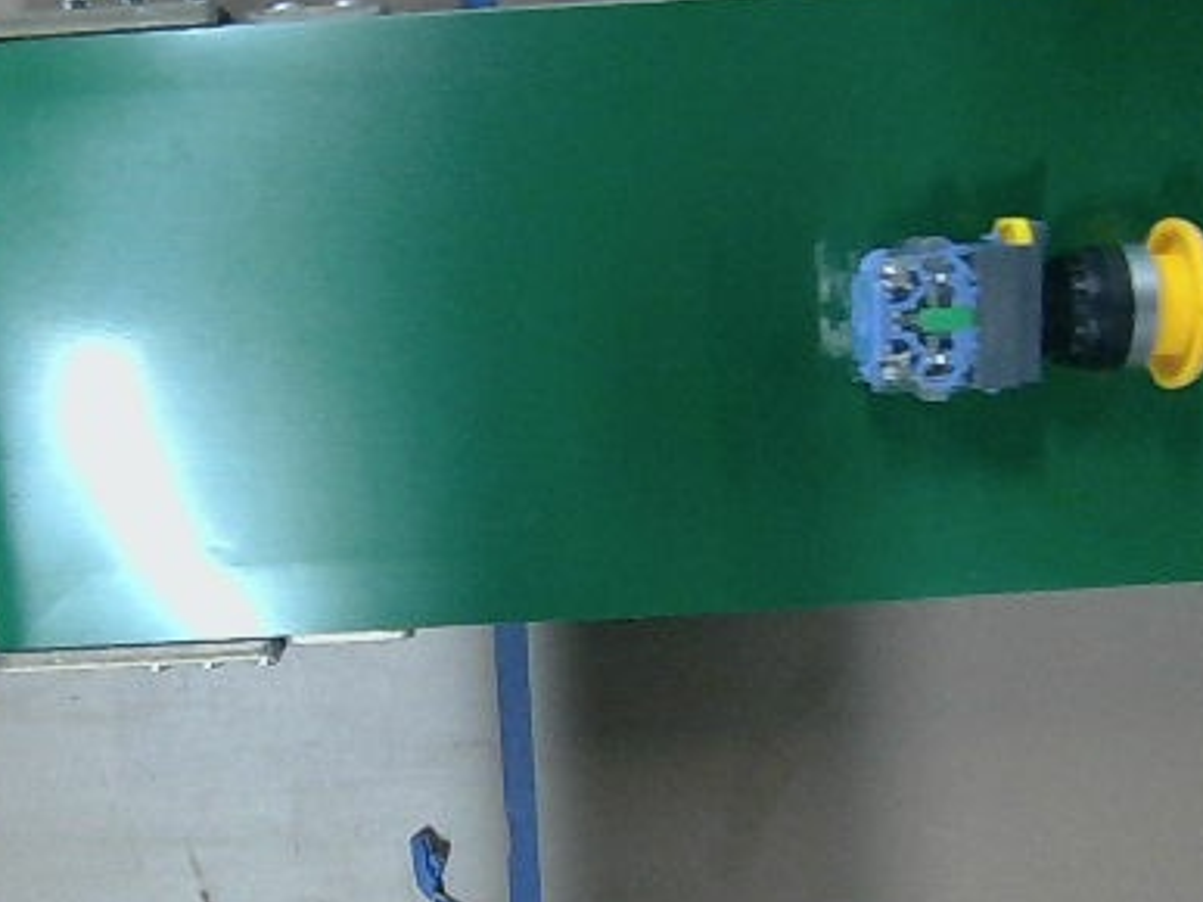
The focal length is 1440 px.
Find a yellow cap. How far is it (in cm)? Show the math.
Position in the image: (1192, 281)
Endpoints: (1184, 219), (1184, 387)
Apparent size = 387 − 219 = 168 px
Real size ≈ 3.8 cm
Distance from the camera = focal length × real size ÷ apparent size = 1440 × 3.8 ÷ 168 = 32.6 cm
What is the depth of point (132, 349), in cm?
35.5
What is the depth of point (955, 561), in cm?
36.2
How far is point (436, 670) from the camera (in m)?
0.445
